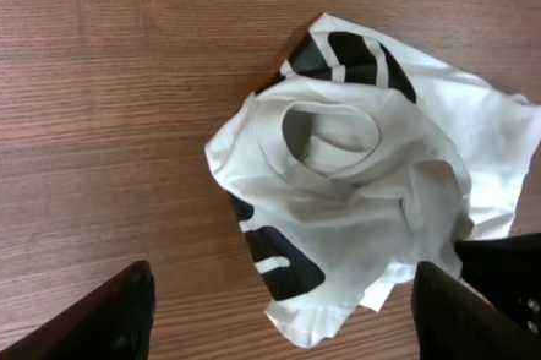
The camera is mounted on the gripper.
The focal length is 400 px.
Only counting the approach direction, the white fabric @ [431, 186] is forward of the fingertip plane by 4.8 inches.
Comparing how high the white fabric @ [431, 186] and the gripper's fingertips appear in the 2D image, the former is higher.
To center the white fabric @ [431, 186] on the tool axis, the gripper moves 3.3 inches right and 2.0 inches down.
